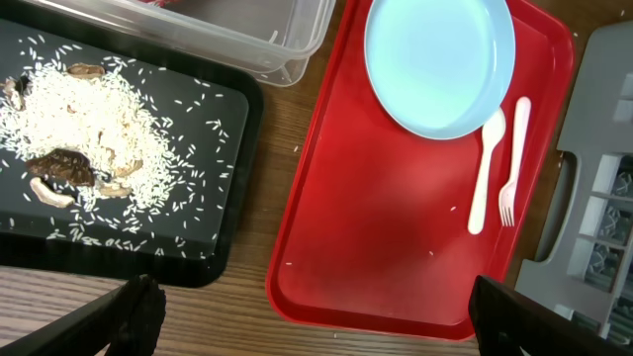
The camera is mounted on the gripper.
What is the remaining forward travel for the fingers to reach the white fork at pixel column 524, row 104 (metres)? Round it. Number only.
0.31
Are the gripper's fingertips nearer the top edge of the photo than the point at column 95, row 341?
yes
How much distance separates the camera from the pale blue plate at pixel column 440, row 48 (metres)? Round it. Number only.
0.35
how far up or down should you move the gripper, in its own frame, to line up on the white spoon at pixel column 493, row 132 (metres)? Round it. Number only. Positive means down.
0.04
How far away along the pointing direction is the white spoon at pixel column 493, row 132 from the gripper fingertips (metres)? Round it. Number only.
0.29
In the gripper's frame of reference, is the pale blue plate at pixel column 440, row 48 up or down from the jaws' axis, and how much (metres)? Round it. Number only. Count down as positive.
-0.05
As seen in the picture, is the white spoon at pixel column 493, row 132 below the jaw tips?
no
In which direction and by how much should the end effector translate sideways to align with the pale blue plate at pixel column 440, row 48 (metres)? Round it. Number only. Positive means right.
0.13
